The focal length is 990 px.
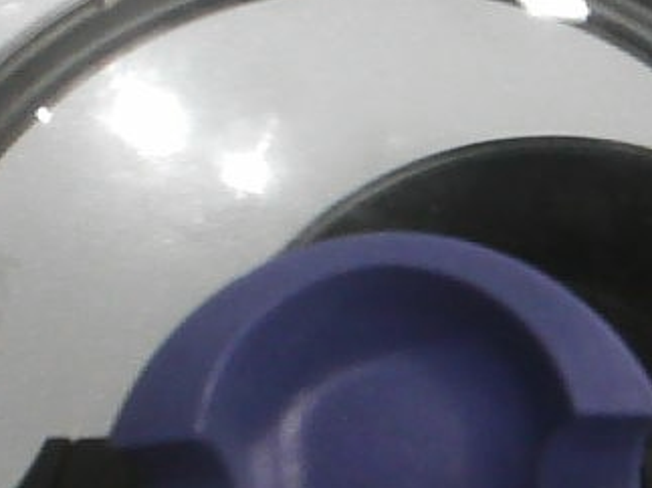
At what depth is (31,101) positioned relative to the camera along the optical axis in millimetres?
174

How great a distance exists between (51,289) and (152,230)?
35 millimetres

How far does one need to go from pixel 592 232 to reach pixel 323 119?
12.3 cm

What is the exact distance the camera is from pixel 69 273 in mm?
312

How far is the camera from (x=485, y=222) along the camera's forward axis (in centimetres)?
22.8

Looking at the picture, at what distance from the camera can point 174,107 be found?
32.5 cm

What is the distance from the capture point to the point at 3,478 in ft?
0.970

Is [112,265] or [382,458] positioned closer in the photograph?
[382,458]

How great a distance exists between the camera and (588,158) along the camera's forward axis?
0.748 feet

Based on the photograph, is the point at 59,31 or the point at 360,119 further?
the point at 360,119

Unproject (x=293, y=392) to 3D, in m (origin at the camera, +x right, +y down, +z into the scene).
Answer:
(-0.003, 0.015, 0.099)

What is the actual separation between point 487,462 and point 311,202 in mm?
224

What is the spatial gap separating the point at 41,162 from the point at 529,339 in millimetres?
255

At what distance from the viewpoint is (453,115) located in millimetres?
321

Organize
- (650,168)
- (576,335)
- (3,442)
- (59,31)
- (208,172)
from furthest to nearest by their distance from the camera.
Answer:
(208,172)
(3,442)
(650,168)
(59,31)
(576,335)

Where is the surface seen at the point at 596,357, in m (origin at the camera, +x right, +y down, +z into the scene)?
(0.026, 0.011, 0.092)

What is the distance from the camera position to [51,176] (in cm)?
32.0

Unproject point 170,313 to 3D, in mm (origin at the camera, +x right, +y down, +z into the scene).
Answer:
(-48, 22, 310)

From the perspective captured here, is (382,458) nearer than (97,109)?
Yes

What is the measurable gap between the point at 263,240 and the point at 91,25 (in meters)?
0.142

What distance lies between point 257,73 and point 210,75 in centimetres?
1.5

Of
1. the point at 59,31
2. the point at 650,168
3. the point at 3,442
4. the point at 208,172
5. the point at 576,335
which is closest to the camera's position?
the point at 576,335

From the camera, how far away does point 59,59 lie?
0.576 ft
